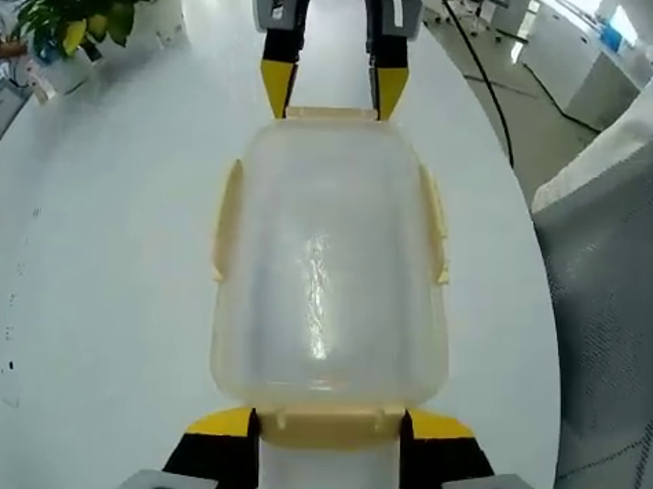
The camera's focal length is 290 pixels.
please estimate depth for pixel (98,239)
Answer in centimeters. Reply in plain English. Relative to the camera, pixel (98,239) sits at a depth of 23.3 cm.
What's the straight distance from pixel (249,393) over to pixel (277,194) (centimeters)? Reply in plain English. The actual distance between pixel (249,393) and pixel (277,194) is close to 14.4 cm.
How far from the camera would you say pixel (191,357) is (centimeters)? Reply in plain English. The distance from the camera to pixel (191,357) is 18.8 cm.
Depth of pixel (507,408) from the viewer (centimeters)? Reply in plain English. By my estimate, pixel (507,408) is 16.7 cm from the camera.
